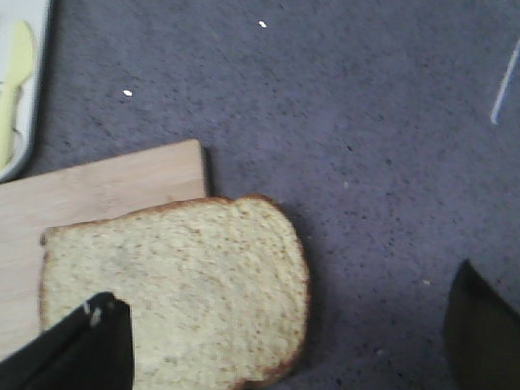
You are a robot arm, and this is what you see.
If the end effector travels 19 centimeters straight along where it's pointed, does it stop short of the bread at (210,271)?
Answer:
Nope
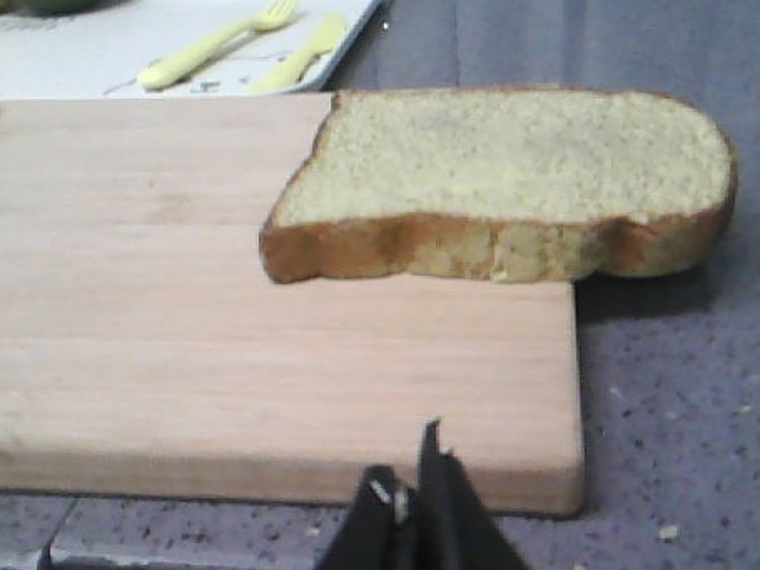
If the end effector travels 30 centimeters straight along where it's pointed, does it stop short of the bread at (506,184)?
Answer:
Nope
